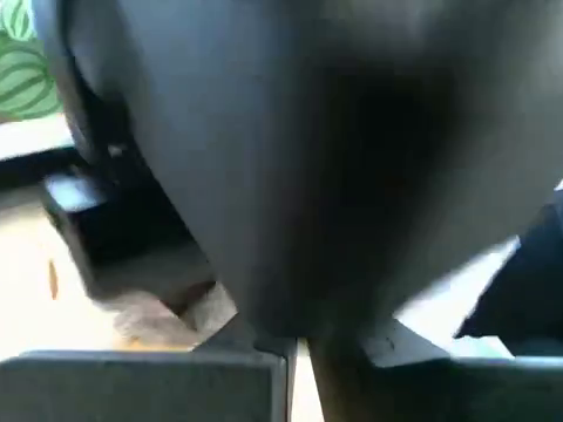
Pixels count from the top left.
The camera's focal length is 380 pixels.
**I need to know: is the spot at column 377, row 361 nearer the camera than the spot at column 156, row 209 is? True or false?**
True

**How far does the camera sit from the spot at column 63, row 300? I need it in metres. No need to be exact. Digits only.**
0.24

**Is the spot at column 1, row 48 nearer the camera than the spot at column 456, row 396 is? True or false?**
False

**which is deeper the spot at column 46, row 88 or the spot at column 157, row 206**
spot at column 46, row 88

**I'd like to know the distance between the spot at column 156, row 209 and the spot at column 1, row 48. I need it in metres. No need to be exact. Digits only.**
0.30

